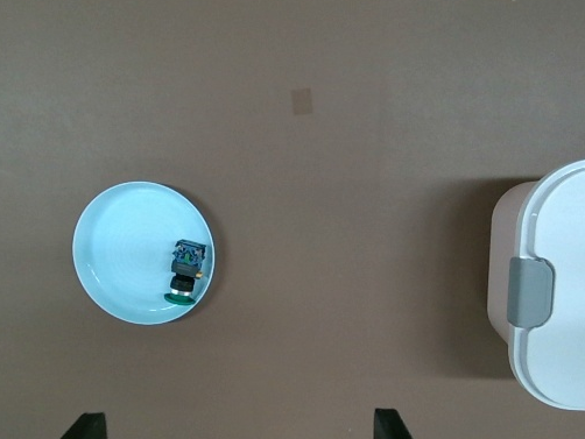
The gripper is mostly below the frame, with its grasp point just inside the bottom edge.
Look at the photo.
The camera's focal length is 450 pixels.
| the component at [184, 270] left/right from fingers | Left: 3.8 in. |
